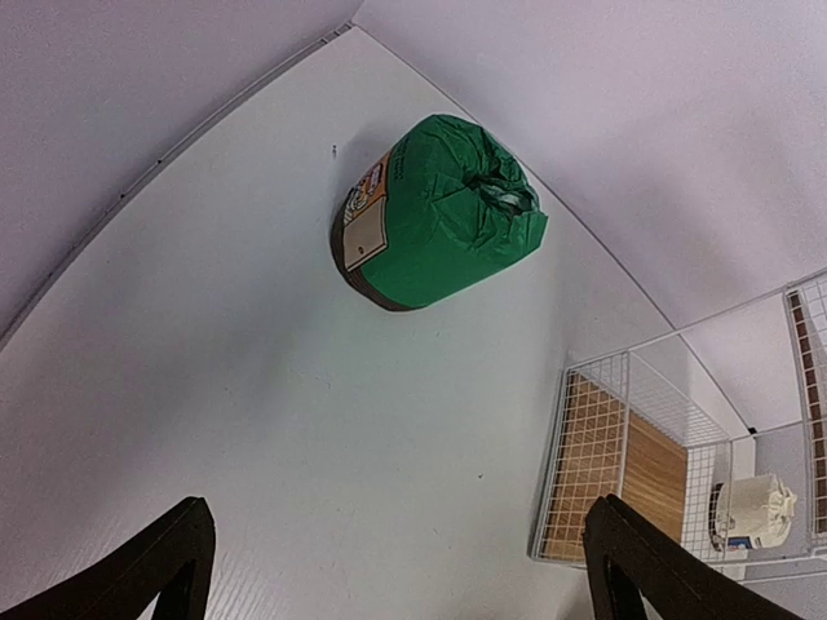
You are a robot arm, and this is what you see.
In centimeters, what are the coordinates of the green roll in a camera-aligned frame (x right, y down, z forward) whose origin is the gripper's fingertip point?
(2.5, -10.4, 15.6)

